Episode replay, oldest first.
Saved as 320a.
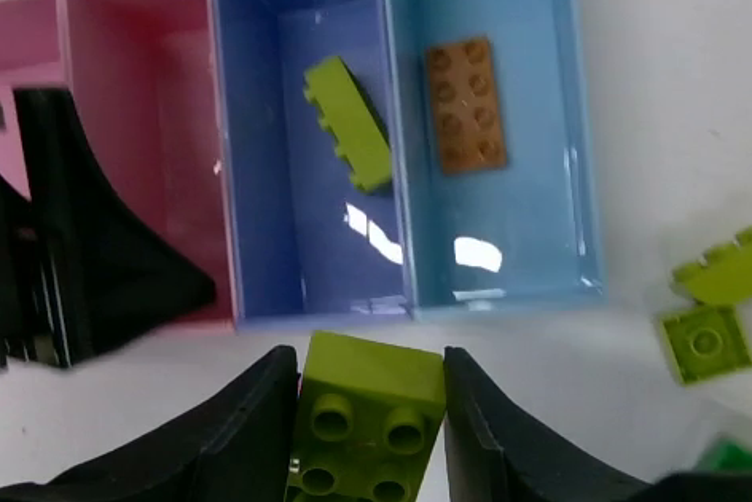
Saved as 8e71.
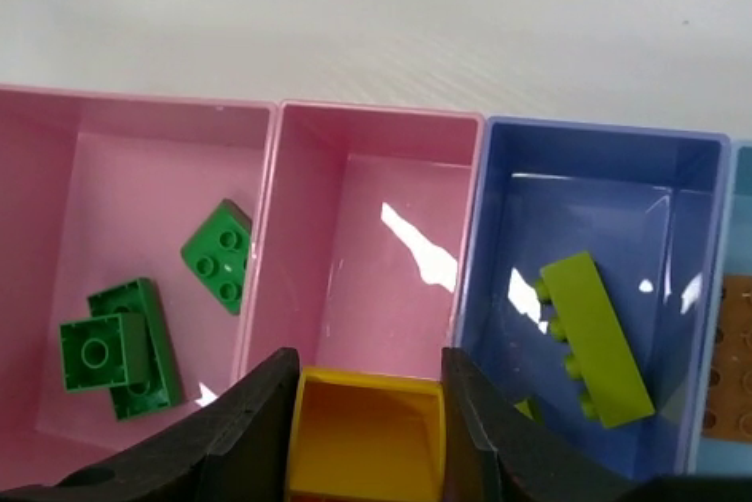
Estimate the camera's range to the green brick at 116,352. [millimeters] The green brick at 116,352 has a depth from the camera of 278 mm.
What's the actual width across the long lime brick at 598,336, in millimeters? To fit around the long lime brick at 598,336, the fingers should spread 20 mm.
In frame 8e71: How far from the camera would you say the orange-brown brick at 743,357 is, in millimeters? In camera coordinates, the orange-brown brick at 743,357 has a depth of 233 mm.
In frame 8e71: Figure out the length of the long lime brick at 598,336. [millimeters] The actual length of the long lime brick at 598,336 is close to 63 mm.
